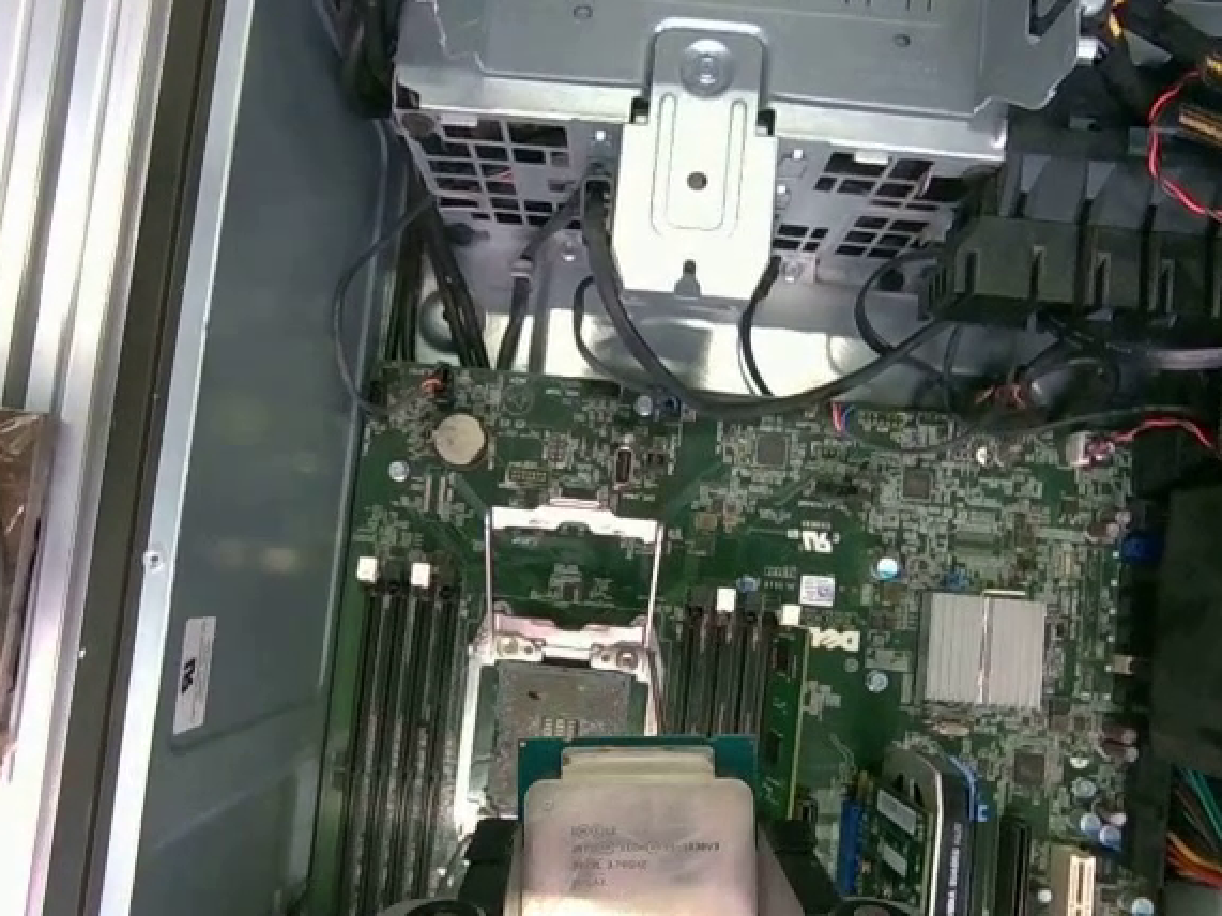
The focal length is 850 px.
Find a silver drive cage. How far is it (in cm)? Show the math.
Position in the image: (694, 129)
Edges: (414, 150), (1004, 150)
Apparent span = 1004 - 414 = 590 px
True span: about 19.4 cm
Depth = focal length * true span / apparent span = 850 * 19.4 / 590 = 27.9 cm
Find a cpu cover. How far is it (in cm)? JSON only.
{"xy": [570, 561], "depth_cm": 33.3}
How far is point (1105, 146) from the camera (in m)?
0.26
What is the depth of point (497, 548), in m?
0.33
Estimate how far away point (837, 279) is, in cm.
35.8
